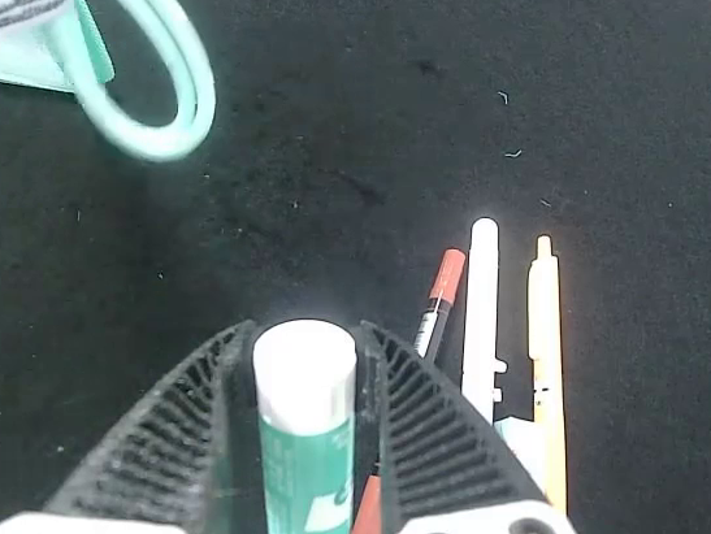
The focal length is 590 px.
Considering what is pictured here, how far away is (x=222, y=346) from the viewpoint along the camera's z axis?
127 millimetres

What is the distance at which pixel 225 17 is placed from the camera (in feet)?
1.027

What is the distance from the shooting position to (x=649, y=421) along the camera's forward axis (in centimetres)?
24.2

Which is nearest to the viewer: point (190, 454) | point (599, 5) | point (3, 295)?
point (190, 454)

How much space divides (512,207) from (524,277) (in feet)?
0.120

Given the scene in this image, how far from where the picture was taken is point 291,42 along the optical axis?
31.2cm

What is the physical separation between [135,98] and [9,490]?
17.4cm

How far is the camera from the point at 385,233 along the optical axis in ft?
0.869

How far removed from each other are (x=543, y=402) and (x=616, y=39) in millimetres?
227

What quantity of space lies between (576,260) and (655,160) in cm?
8.0

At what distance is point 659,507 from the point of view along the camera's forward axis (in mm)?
228

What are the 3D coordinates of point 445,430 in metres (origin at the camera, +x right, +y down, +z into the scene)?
(0.015, 0.027, 0.099)

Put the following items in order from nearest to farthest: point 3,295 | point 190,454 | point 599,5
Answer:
point 190,454 < point 3,295 < point 599,5

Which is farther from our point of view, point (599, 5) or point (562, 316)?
point (599, 5)

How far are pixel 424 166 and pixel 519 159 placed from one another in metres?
0.049

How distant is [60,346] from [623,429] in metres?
0.224

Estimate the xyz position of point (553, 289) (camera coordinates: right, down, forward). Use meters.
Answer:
(0.086, 0.010, 0.259)

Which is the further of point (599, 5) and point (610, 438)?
point (599, 5)

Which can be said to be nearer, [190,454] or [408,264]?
[190,454]

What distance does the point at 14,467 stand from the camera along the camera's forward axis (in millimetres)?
209

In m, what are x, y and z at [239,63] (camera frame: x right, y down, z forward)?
(-0.059, -0.104, 0.299)

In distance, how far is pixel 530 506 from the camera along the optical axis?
0.082 m

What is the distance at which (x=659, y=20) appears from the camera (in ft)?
1.157
